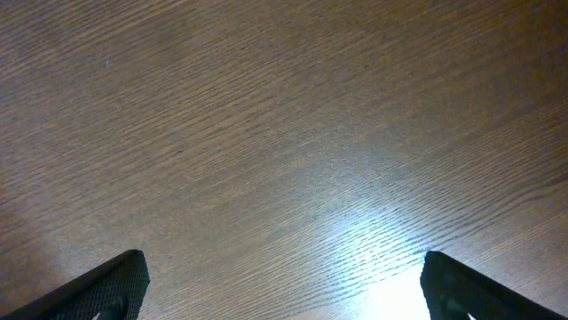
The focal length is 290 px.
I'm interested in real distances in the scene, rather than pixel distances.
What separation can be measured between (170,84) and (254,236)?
0.438 ft

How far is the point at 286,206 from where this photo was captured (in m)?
0.236

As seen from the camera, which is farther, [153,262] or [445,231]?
[445,231]

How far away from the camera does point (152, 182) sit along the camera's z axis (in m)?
0.216

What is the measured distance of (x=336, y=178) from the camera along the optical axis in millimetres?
237

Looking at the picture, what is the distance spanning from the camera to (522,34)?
237 millimetres

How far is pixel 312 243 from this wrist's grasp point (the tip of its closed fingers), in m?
0.157

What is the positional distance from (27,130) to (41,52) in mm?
54

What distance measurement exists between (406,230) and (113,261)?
0.784 feet

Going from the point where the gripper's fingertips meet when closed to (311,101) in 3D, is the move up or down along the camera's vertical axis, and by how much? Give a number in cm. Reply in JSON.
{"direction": "up", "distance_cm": 7.9}

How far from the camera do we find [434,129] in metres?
0.242

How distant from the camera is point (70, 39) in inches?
7.53

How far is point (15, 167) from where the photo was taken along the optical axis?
201mm

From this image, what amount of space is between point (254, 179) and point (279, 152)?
0.094 ft

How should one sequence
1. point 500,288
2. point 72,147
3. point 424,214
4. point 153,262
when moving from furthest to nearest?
point 424,214, point 153,262, point 72,147, point 500,288

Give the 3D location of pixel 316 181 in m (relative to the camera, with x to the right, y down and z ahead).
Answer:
(0.028, 0.019, 0.235)

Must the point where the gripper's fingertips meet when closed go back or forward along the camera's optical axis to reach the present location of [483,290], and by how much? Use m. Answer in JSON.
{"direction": "back", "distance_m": 0.028}

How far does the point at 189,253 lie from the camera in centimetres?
23.1

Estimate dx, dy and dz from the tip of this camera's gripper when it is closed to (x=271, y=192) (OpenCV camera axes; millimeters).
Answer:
(-8, -8, 137)

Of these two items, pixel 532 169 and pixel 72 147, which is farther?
pixel 532 169

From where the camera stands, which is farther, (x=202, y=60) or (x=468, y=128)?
(x=468, y=128)

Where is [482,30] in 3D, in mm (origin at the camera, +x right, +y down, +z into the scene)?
(163, -104, 232)

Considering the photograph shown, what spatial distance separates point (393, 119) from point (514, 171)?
13.2 centimetres

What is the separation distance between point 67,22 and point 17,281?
0.193 m

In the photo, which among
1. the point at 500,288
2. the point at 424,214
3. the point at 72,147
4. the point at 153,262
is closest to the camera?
the point at 500,288

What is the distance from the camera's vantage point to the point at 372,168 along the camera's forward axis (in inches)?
9.46

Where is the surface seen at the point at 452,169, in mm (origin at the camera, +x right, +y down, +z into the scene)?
(150, 9, 251)
